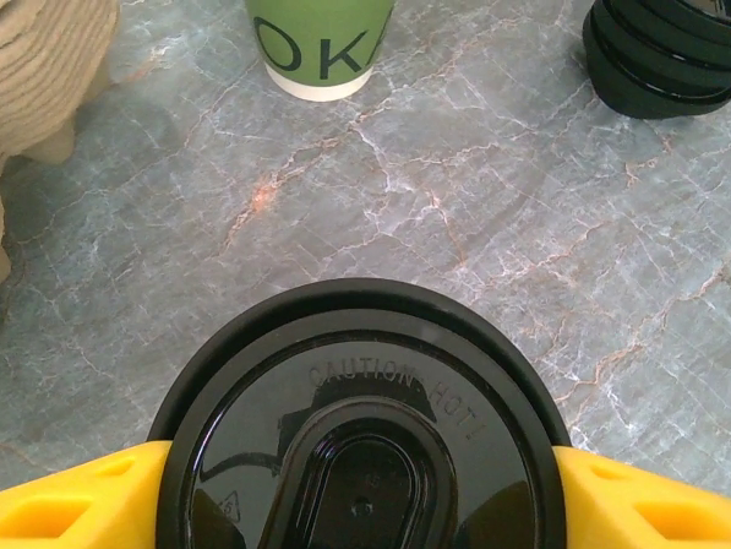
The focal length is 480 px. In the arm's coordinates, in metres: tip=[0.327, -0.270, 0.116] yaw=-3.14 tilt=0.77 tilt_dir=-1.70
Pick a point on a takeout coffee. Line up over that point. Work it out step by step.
Takeout coffee: pixel (360, 454)
Going straight down, the gripper lands at: (360, 473)
Error right in the image: about -0.001 m
Error up in the image: about 0.004 m
Image right, in the arm's axes = (cos(yaw), sin(yaw)) = (cos(-3.14), sin(-3.14)) = (-1.000, -0.002)
Image up, in the arm's axes = (-sin(yaw), cos(yaw)) = (0.002, -1.000)
Move = error right * image right + error up * image up = -0.001 * (-1.000, -0.002) + 0.004 * (0.002, -1.000) = (0.001, -0.004) m
New position = tip + move = (0.327, -0.270) + (0.001, -0.004) = (0.328, -0.274) m
Distance to move = sqrt(0.001^2 + (-0.004)^2) = 0.004 m
Lined up to begin with (within 0.02 m)? 0.004 < 0.02, so yes
